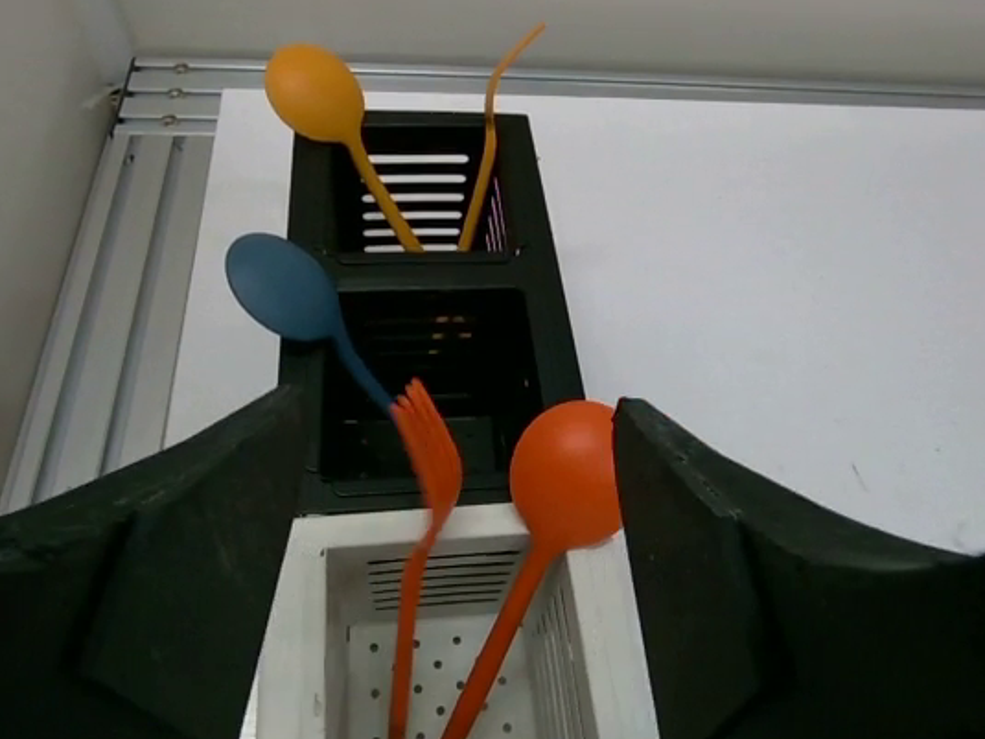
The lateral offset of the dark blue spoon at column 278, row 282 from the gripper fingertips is 64 mm to the left.
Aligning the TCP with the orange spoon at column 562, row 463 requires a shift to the right.
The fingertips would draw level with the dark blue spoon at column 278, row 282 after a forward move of 83 mm.
